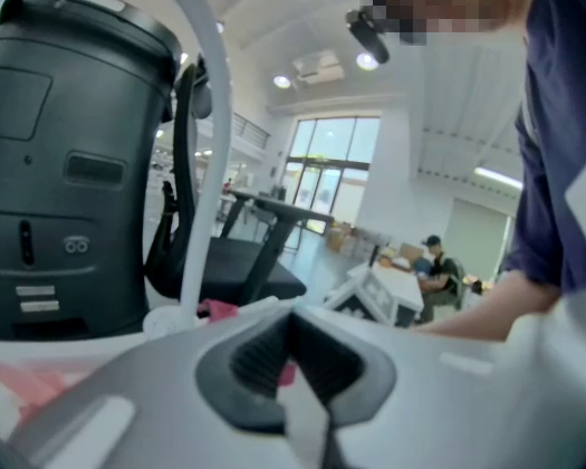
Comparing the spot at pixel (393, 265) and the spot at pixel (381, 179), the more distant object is the spot at pixel (381, 179).
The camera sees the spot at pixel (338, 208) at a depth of 16.5 ft.
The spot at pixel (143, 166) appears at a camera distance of 1.0 ft.
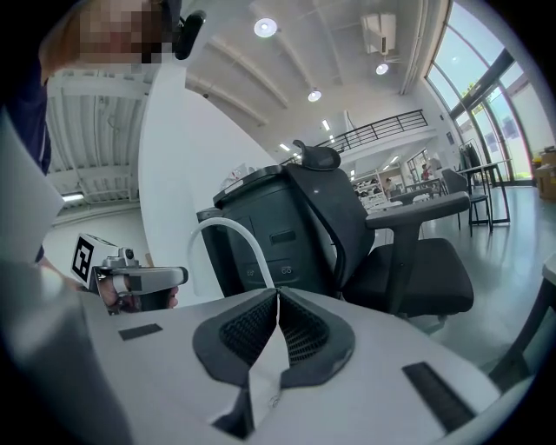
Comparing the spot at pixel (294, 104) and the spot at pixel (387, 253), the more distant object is the spot at pixel (294, 104).
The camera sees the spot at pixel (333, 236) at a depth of 1.5 ft.
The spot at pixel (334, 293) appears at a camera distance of 2.0 ft.
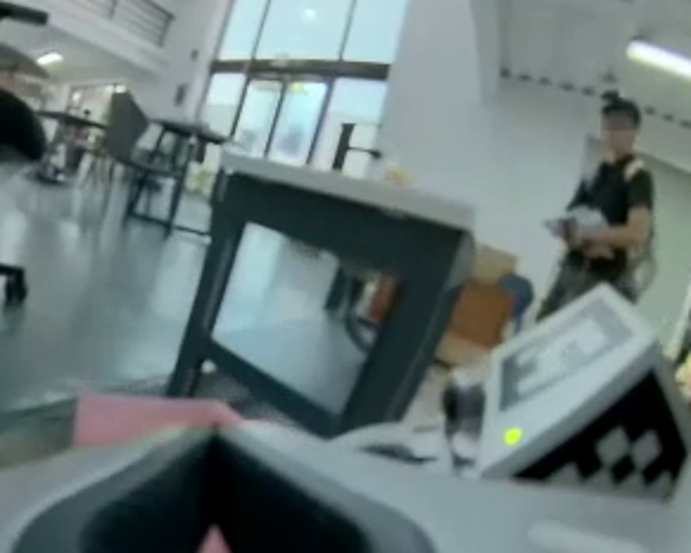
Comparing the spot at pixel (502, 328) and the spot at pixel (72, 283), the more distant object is the spot at pixel (502, 328).
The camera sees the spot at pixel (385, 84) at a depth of 14.6 ft.
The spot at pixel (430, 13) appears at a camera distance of 13.0 ft.
